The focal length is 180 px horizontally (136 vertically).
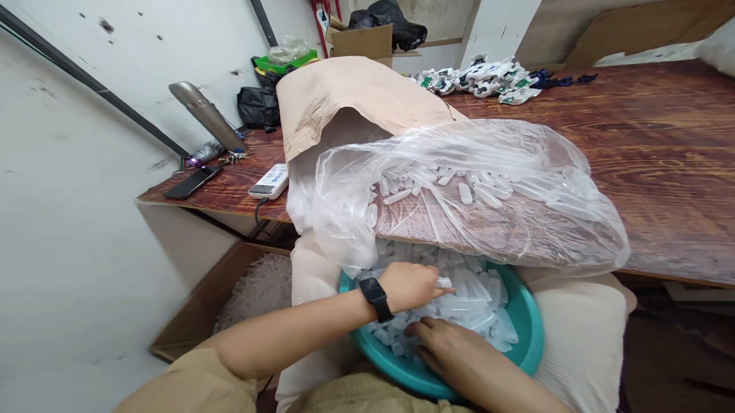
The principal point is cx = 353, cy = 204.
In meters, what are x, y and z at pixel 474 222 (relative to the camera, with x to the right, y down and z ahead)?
(0.207, 0.040, 0.311)

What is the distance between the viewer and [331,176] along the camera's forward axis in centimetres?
32.4

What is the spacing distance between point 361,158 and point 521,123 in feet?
0.943

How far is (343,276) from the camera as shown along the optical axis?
324 millimetres

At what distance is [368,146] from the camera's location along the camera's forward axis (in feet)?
0.931

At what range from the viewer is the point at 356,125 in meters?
0.441

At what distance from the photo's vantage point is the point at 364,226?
0.304 metres

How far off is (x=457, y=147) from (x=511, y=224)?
191 millimetres

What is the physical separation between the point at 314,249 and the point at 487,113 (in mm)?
785

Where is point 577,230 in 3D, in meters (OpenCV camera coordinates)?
(0.348, 0.052, 0.282)

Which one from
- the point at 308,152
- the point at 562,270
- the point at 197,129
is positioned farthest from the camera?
the point at 197,129

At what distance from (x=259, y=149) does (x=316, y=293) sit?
2.060ft

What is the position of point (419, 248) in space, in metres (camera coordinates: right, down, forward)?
(0.135, 0.116, 0.371)

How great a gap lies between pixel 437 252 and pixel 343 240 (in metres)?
0.213

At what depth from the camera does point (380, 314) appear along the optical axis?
0.750 ft

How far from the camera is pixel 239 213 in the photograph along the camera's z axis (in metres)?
0.417

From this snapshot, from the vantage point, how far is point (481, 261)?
33.9 cm

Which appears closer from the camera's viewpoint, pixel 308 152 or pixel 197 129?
pixel 308 152

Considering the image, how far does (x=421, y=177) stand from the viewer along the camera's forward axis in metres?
0.389

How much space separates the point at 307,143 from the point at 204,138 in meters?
0.588

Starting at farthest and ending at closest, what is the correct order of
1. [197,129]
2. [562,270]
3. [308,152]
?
[197,129]
[308,152]
[562,270]

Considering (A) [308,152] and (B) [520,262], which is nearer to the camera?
(B) [520,262]

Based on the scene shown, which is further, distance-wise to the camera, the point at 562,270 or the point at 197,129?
the point at 197,129
